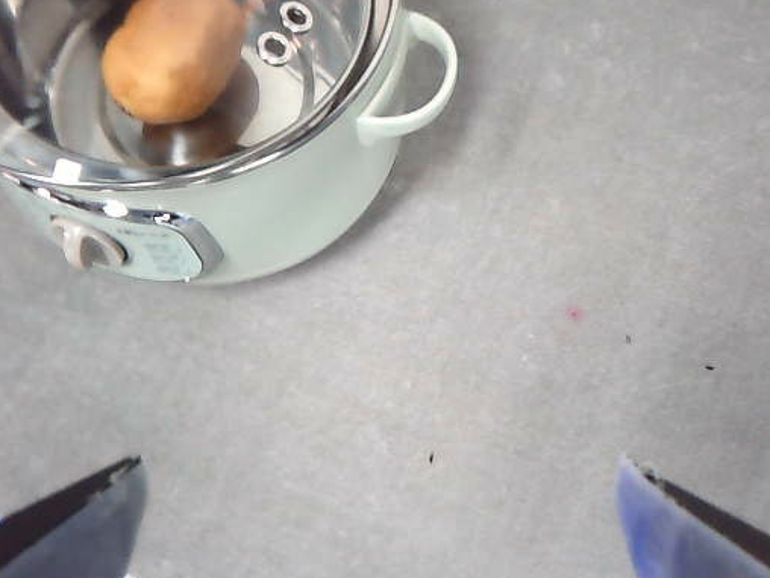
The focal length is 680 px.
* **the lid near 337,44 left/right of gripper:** Left.
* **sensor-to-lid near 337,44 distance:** 41.2 cm.
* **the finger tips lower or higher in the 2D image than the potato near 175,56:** Lower.
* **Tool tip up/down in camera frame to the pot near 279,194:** Up.
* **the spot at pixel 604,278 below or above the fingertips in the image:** Above.
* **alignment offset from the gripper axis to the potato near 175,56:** Left: 11.8 cm, up: 8.3 cm.
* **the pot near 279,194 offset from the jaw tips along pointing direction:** 23.8 cm.
